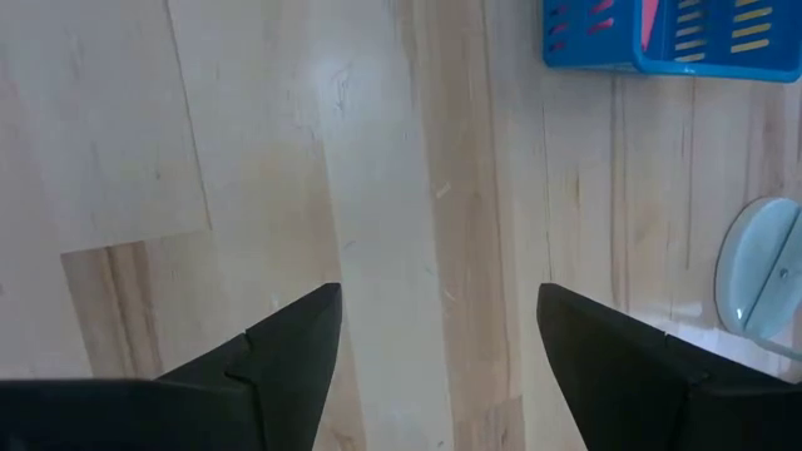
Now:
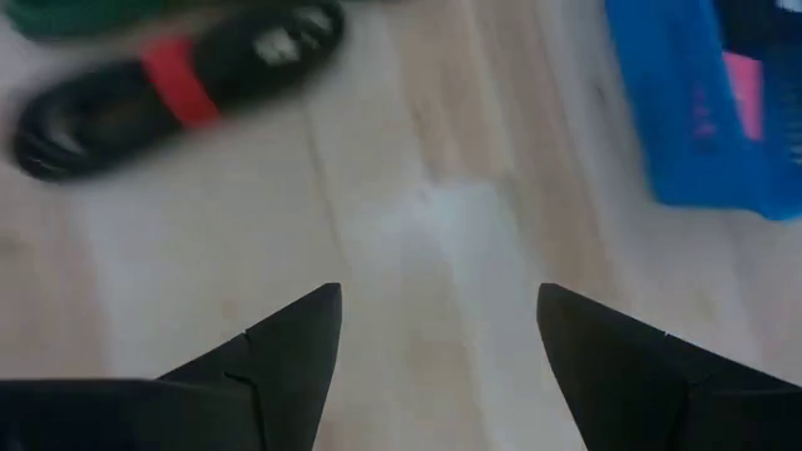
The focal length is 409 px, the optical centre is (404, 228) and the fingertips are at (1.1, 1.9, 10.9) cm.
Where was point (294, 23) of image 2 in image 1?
out of view
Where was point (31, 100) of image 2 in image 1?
out of view
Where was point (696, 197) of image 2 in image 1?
[585, 55]
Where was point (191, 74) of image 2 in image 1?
out of view
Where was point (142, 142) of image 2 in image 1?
out of view
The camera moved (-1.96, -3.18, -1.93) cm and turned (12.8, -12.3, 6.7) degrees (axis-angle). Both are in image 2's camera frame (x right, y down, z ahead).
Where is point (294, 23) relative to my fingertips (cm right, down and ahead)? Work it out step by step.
Same point in image 1: out of view, so can't triangulate
Depth by eye ≈ 15.7 cm
Right of the camera ≈ -4.3 cm
Down from the camera ≈ -8.0 cm
From the fingertips = (right, down, depth) - fingertips = (-4.3, -8.0, 15.7) - (1.1, 1.9, 10.9) = (-5.4, -9.9, 4.8) cm
Would the fingertips close on that exact spot? no
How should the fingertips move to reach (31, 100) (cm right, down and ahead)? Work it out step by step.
Same point in image 1: out of view, so can't triangulate
Depth by eye ≈ 14.0 cm
Right of the camera = (x - centre x) × depth / focal length = (31 - 404) × 14.0 / 409 = -12.8 cm
Down from the camera = (y - centre y) × depth / focal length = (100 - 228) × 14.0 / 409 = -4.4 cm
From the fingertips = (right, down, depth) - fingertips = (-12.8, -4.4, 14.0) - (1.1, 1.9, 10.9) = (-13.9, -6.3, 3.1) cm
Would the fingertips close on that exact spot? no
